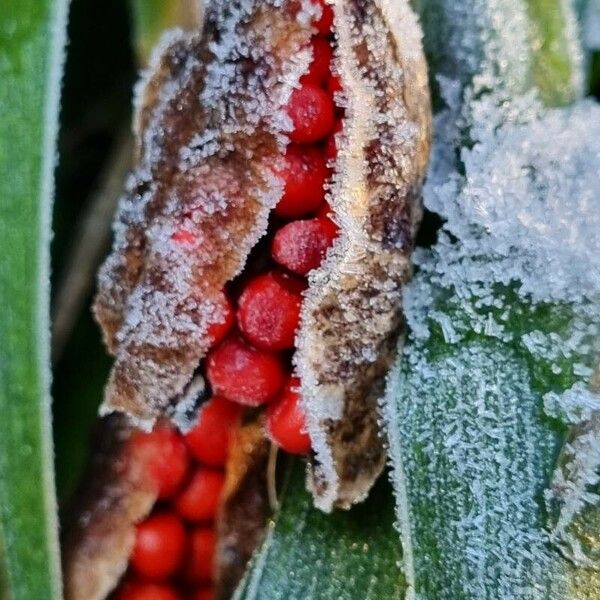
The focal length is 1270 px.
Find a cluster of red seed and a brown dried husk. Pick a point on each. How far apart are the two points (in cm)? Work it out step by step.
Cluster of red seed: at (181, 507), depth ≈ 13.0 cm
Brown dried husk: at (136, 499), depth ≈ 12.9 cm
Gap in the image plane ≈ 0.5 cm
Depth gap = 13.0 − 12.9 = 0.1 cm
Straight-line distance = √(gap in the image plane² + depth gap²) = √(0.5² + 0.1²) = 0.5 cm
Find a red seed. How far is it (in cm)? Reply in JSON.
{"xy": [244, 373], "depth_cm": 11.3}
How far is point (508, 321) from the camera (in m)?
0.110
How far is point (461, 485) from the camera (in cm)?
10.8
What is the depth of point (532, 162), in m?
0.113
